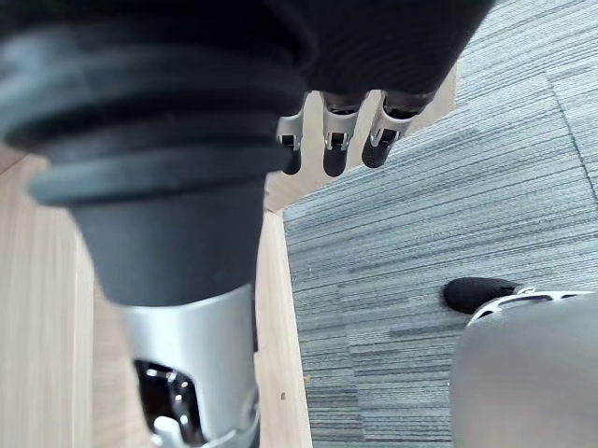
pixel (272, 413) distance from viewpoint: 59 centimetres.
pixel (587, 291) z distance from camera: 45 centimetres.
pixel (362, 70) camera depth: 7 centimetres.
